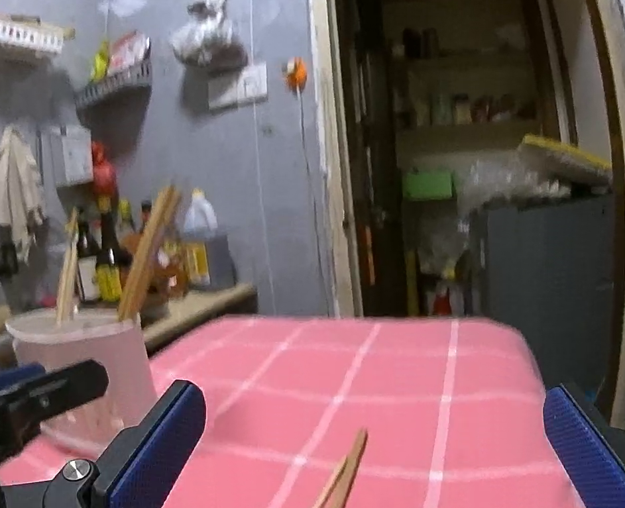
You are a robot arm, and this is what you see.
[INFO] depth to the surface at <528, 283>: 44.3 in
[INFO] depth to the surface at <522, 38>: 68.8 in
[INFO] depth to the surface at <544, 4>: 61.6 in
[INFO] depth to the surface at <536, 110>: 71.2 in
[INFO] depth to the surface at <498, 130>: 75.7 in
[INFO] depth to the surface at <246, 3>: 36.7 in
